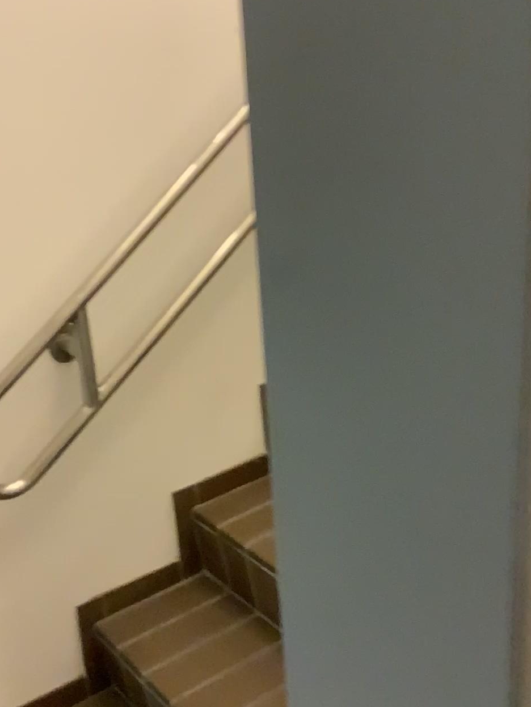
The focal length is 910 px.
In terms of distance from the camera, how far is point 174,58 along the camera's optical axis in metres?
1.80

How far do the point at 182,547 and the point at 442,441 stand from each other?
174 cm

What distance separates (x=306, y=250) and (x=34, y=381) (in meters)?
1.37

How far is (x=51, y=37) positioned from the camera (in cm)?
163

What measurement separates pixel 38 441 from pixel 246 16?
143 cm

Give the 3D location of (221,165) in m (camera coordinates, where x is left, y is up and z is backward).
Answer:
(0.09, 0.40, -1.93)

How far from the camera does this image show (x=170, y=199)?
1878mm

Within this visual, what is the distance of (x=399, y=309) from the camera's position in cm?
45

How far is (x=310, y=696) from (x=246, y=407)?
1.53 m

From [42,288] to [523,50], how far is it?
149 centimetres

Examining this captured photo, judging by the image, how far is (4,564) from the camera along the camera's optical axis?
1.84m

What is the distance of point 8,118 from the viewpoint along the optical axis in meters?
1.62

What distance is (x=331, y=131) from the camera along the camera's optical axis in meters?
0.46

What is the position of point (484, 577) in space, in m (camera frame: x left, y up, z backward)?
(-0.11, -0.11, -0.46)

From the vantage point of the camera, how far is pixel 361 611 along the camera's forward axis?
0.55 m

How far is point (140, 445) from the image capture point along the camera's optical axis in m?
1.98

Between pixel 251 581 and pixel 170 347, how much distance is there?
535mm

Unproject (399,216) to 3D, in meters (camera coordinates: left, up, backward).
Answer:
(-0.06, 0.07, -0.44)
